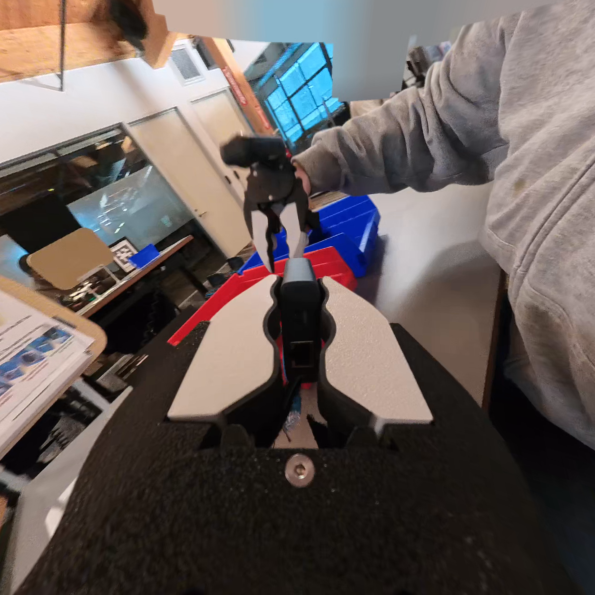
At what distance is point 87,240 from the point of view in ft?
4.777

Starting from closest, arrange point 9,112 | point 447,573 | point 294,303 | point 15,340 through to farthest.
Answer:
1. point 447,573
2. point 294,303
3. point 15,340
4. point 9,112

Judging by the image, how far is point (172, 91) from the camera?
395.3 cm

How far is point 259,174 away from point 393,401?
358 millimetres

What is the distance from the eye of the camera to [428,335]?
30.6cm

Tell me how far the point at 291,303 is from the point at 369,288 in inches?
14.14

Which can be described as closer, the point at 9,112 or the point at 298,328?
the point at 298,328

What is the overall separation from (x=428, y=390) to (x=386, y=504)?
0.034 meters

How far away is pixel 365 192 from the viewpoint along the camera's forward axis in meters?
0.409

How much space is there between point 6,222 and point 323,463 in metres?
1.782

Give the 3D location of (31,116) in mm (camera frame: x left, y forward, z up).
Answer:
(3049, 2858, 2077)

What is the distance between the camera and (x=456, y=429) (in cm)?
6.1

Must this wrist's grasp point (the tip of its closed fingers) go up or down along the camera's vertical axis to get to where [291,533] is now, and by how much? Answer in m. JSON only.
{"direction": "down", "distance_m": 0.049}

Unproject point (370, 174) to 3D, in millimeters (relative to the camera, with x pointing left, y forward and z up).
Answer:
(-111, 378, 186)

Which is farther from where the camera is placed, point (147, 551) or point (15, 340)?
point (15, 340)

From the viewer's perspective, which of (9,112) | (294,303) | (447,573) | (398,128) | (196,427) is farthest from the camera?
(9,112)

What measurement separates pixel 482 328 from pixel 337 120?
3314 mm

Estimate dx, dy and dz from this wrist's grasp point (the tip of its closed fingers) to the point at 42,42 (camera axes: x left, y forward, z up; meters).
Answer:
(2.926, 2.725, 2.916)

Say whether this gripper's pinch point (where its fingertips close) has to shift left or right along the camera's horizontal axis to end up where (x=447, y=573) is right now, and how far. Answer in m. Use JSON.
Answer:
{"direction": "right", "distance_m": 0.023}

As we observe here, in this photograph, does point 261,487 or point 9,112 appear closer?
point 261,487

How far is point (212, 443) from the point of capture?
0.062 m

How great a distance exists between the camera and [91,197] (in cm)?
326.8

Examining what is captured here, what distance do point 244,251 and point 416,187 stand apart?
4.460 metres

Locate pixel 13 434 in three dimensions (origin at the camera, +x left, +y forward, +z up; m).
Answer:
(0.373, 0.328, -0.179)

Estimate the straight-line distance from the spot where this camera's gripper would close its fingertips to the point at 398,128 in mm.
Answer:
334

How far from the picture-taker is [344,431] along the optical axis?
0.240 feet

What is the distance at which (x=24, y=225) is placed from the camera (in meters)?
1.216
